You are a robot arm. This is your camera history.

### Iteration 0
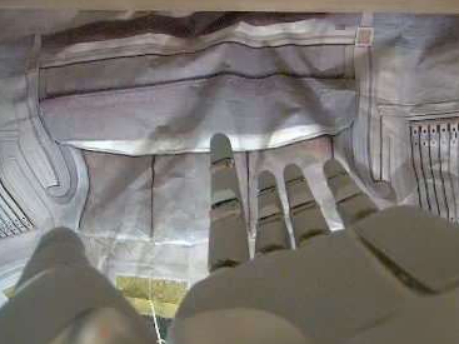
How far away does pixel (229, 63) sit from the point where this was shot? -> 19.2 inches
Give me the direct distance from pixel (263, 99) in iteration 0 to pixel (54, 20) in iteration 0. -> 15.7 inches
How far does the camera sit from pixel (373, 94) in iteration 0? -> 17.4 inches

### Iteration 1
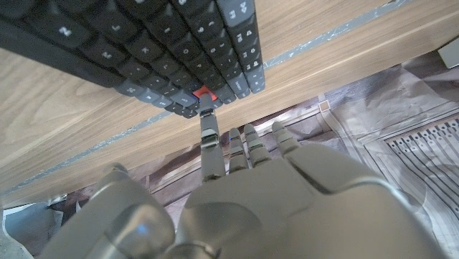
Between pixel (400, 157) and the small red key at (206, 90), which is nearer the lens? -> the small red key at (206, 90)
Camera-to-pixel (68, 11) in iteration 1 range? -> 2.6 inches
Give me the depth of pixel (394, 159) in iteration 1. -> 14.1 inches
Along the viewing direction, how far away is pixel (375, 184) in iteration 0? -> 16.9 inches
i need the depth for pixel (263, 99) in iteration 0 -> 19.3 inches
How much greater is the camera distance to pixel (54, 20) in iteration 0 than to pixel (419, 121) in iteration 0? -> 4.0 inches
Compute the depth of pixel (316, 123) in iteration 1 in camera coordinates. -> 16.7 inches
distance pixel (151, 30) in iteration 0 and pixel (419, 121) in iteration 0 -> 18.4 inches
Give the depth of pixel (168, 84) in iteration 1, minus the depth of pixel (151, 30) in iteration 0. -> -14.4 inches
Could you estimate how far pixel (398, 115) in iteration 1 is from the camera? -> 14.4 inches
